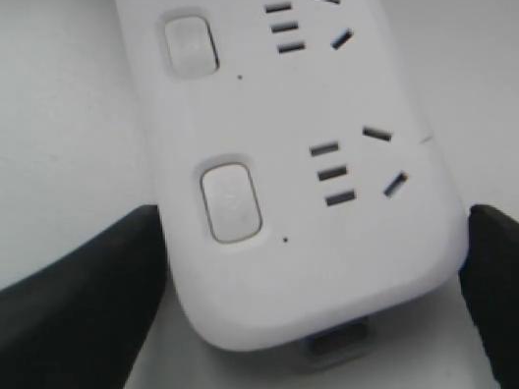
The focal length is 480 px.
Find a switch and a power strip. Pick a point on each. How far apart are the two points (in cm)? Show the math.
Switch: pixel (228, 187), depth ≈ 9.9 cm
Power strip: pixel (313, 214), depth ≈ 9.9 cm
Gap in the image plane ≈ 1.8 cm
Depth gap = 9.9 − 9.9 = 0.0 cm
Straight-line distance = √(gap in the image plane² + depth gap²) = √(1.8² + 0.0²) = 1.8 cm
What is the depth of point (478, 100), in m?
0.158
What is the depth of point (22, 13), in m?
0.147
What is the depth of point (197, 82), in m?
0.107
